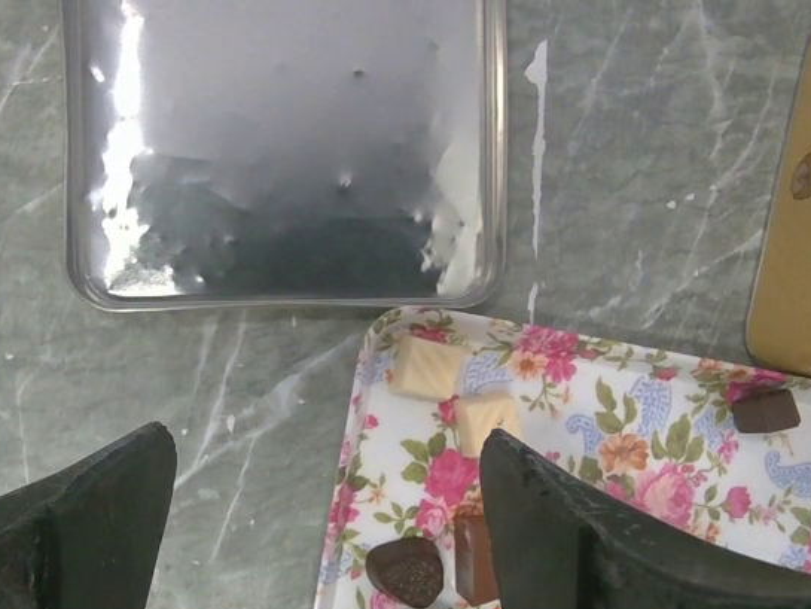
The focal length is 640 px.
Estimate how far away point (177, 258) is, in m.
0.27
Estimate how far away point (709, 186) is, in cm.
31.2
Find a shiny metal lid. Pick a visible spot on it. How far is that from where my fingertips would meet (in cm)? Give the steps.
Where the fingertips would meet: at (324, 437), depth ≈ 14.9 cm
Shiny metal lid: at (287, 149), depth ≈ 27.9 cm
Forward = object depth - fingertip depth = 27.9 - 14.9 = 13.0 cm
Right of the fingertips ≈ -2.1 cm
Down from the fingertips ≈ -10.9 cm
Straight-line distance = √(forward² + right² + down²) = √(13.0² + (-2.1)² + (-10.9)²) = 17.1 cm
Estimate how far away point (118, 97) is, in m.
0.27
